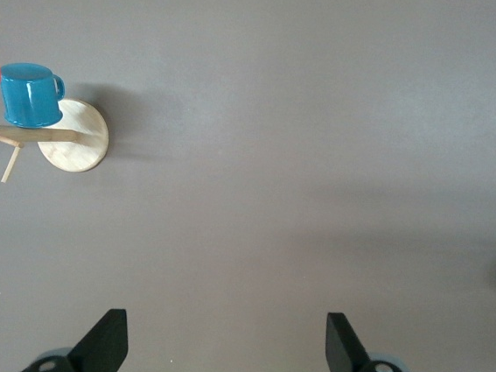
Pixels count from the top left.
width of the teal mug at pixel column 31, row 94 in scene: 0.092m.
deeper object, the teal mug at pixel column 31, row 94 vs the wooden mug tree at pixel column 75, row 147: The wooden mug tree.
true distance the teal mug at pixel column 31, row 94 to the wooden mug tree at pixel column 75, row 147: 0.162m.
